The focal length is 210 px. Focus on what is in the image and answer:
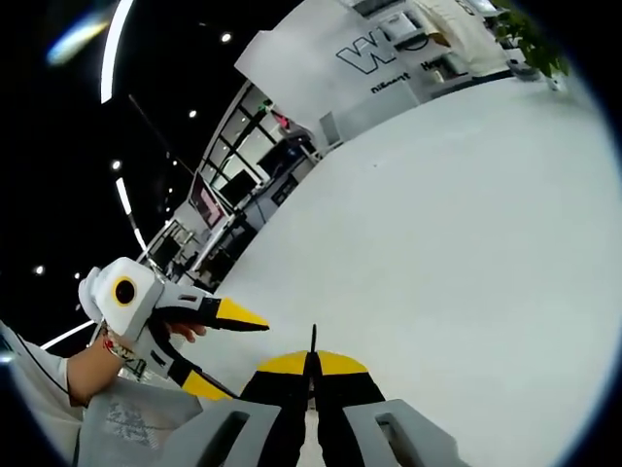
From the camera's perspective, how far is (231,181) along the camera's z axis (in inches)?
102.40

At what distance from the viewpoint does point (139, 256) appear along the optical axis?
4.205 metres

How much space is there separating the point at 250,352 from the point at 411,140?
55.8 cm

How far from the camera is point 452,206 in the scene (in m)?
0.193

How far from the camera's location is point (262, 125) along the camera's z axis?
10.320 feet

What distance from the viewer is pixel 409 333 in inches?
5.47

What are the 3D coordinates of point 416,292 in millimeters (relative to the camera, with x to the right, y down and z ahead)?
(91, 36, 161)

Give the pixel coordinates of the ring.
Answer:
[314, 341]

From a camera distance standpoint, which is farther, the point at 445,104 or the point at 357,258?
the point at 445,104

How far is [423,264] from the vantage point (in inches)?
6.92

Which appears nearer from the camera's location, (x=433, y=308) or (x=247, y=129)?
(x=433, y=308)

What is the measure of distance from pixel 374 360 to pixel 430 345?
46 mm

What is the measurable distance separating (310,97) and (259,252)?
2.219 metres

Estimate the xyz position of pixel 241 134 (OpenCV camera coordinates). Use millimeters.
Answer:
(-1400, -2284, 3418)

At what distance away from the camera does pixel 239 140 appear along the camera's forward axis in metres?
3.528

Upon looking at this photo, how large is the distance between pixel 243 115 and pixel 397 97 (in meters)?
3.378

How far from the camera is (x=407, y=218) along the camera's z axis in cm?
23.8

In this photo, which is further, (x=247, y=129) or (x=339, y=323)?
(x=247, y=129)
